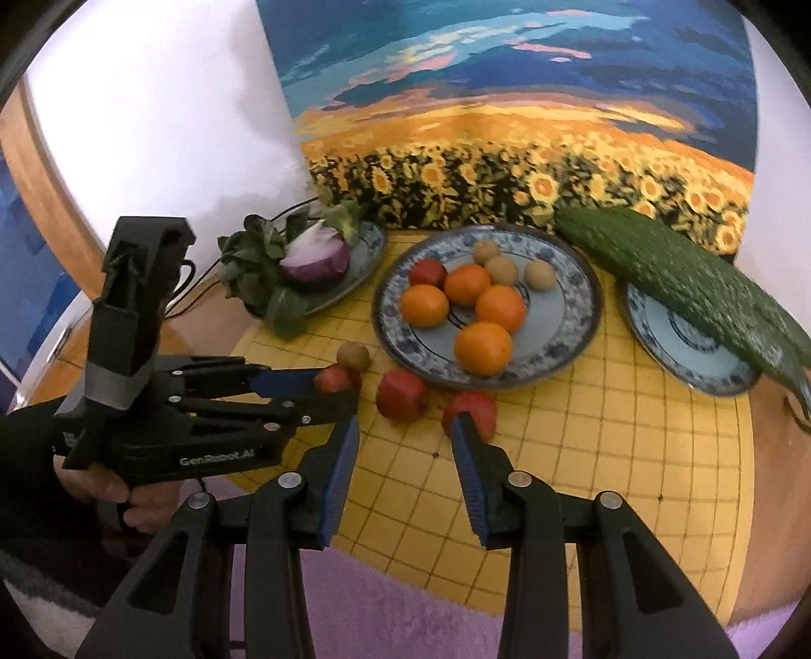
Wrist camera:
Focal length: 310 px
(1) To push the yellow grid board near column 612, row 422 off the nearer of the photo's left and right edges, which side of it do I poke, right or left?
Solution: left
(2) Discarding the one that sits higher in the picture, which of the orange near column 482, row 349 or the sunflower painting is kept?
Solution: the orange
